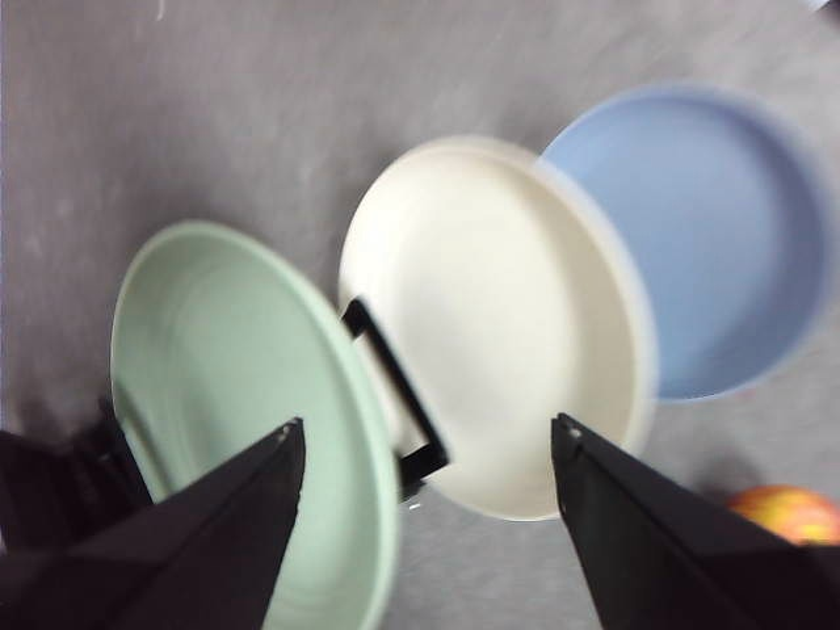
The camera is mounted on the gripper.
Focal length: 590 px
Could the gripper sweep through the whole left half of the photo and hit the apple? no
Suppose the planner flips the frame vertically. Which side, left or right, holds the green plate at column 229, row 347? left
